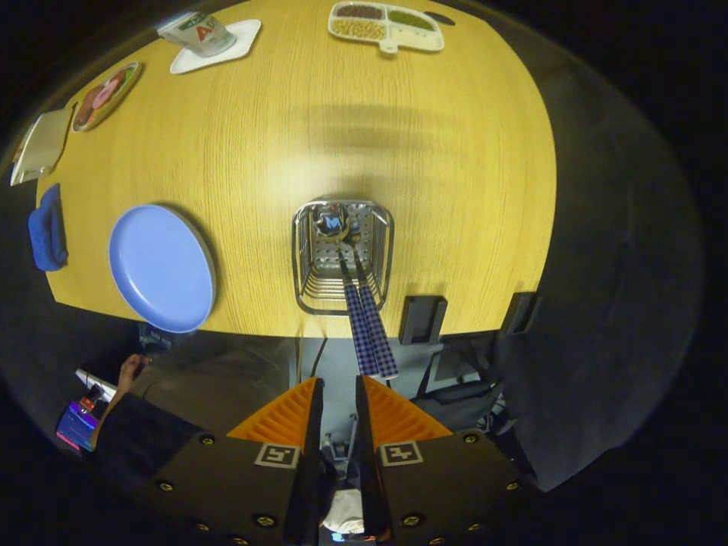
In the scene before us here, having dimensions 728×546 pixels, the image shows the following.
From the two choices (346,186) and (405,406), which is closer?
(405,406)

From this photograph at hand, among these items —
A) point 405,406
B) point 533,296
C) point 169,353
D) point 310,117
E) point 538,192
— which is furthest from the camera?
point 169,353

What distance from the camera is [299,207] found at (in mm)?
272

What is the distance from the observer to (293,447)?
62 mm

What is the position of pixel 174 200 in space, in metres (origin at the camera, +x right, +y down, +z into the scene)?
(-0.255, -0.119, 0.253)

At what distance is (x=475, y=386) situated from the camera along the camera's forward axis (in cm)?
84.1

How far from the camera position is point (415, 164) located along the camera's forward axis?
0.854ft

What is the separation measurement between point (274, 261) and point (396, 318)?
19.1cm

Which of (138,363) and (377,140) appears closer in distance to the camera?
(377,140)

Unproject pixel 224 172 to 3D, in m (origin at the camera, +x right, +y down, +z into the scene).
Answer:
(-0.166, -0.144, 0.246)

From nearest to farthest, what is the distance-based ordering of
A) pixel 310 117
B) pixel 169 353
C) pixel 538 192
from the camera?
1. pixel 310 117
2. pixel 538 192
3. pixel 169 353

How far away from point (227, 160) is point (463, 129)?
0.29 meters

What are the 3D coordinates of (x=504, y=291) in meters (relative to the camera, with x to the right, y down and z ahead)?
(0.218, 0.030, 0.340)

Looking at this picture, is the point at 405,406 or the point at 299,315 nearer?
the point at 405,406

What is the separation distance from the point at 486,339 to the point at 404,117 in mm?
1341

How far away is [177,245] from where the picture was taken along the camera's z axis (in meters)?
0.27

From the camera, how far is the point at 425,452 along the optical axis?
60mm

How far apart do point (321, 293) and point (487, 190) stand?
0.27 m

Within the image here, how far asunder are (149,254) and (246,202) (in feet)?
0.61

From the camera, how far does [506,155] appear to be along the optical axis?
0.26 metres

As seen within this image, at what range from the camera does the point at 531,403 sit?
579 millimetres

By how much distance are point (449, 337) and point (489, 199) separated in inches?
45.10

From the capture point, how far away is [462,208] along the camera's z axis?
0.29 meters
